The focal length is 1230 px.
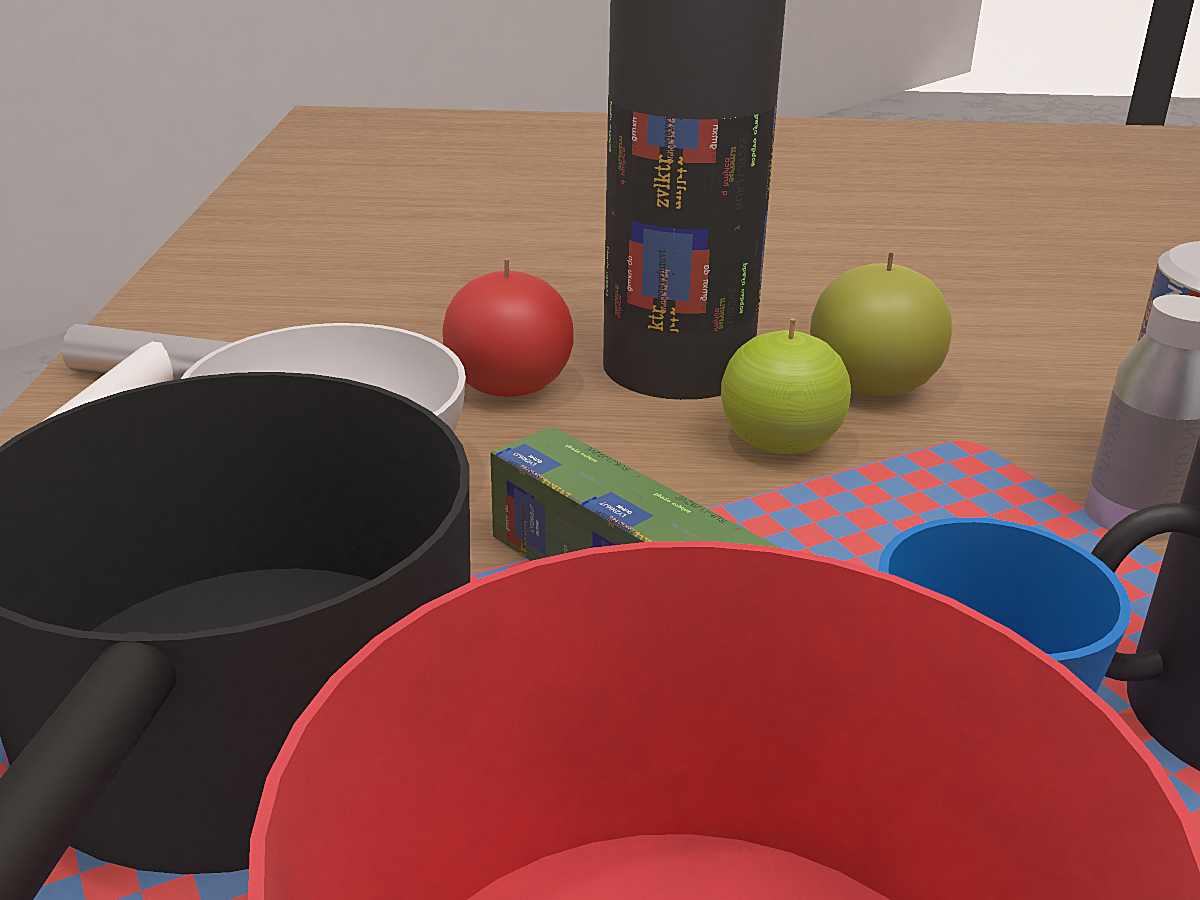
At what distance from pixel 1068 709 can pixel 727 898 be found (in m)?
0.131

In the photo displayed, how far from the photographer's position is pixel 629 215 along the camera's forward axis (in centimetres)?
64.4

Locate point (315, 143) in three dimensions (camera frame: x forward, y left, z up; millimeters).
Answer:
(1108, 256, 276)

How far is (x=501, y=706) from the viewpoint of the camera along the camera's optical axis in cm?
35.5

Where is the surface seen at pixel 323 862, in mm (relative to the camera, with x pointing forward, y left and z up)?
(301, 68, -101)

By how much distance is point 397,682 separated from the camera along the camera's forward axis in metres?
0.320

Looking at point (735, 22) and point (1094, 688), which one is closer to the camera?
point (1094, 688)

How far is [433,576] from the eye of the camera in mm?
390

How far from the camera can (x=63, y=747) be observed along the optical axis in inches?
11.49

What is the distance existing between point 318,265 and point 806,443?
40.1 centimetres

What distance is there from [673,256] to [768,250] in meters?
0.265

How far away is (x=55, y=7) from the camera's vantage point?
2416mm

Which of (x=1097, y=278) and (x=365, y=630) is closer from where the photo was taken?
(x=365, y=630)

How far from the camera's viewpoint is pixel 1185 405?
0.532 meters

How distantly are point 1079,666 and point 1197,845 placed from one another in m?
0.096

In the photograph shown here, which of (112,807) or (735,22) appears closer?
(112,807)

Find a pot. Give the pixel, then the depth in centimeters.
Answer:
(194, 554), 51.3 centimeters

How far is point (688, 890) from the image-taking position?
0.383 meters
